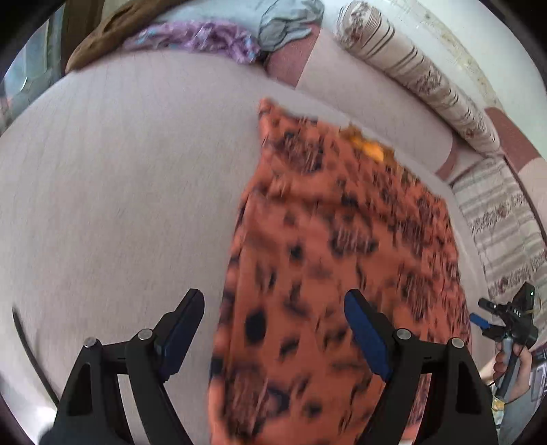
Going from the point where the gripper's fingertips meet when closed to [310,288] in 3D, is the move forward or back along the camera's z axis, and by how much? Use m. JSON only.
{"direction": "forward", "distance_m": 0.053}

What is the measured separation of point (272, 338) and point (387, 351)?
10.3cm

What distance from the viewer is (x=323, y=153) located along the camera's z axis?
30.4 centimetres

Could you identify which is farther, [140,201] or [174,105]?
[174,105]

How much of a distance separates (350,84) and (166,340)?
2.415 feet

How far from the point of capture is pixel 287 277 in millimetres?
178

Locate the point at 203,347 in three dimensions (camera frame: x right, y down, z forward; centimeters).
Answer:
(-5.2, 8.5, 13.3)

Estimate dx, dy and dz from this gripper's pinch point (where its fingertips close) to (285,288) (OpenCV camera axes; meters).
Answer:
(0.010, 0.012, 0.042)

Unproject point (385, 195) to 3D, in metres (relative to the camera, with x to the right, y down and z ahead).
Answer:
(0.199, -0.067, 0.329)

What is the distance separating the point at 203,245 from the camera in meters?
0.177

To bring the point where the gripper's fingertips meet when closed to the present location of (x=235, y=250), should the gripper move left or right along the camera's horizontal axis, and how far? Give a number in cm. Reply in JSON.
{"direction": "left", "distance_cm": 3.2}

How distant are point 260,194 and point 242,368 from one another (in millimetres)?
159

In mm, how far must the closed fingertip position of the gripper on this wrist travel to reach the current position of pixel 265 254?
51

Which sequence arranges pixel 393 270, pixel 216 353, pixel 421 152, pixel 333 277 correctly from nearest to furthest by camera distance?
pixel 216 353
pixel 333 277
pixel 393 270
pixel 421 152

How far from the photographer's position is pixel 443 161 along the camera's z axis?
65.5 cm

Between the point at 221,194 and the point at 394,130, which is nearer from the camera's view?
the point at 221,194

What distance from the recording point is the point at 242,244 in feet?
0.573

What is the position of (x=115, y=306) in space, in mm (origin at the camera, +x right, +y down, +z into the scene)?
(-119, 55, 117)

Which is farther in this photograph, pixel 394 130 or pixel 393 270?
pixel 394 130

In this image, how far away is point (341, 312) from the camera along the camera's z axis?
18.2cm

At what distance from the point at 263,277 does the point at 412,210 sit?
1.163ft

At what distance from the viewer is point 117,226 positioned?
0.147 meters

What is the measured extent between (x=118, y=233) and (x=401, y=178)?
1.689 ft

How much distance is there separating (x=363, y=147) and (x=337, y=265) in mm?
317

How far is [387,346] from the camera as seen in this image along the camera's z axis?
63mm

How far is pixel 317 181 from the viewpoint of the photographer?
263mm

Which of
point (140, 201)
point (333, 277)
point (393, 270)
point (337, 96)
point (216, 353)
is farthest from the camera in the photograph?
point (337, 96)
